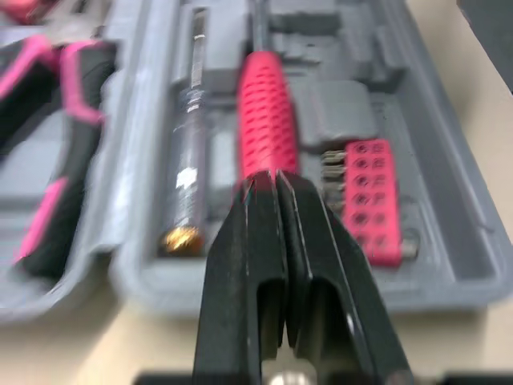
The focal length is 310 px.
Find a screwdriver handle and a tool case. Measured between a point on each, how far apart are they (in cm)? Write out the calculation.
Screwdriver handle: at (266, 112), depth ≈ 12.3 cm
Tool case: at (433, 160), depth ≈ 12.5 cm
Difference across the image ≈ 7.0 cm
Depth difference = 12.5 − 12.3 = 0.2 cm
Total distance = √(difference across the image² + depth difference²) = √(7.0² + 0.2²) = 7.0 cm
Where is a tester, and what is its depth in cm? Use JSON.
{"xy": [191, 160], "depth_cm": 12.0}
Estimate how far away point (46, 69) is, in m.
0.139
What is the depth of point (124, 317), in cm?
10.5
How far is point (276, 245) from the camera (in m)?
0.062
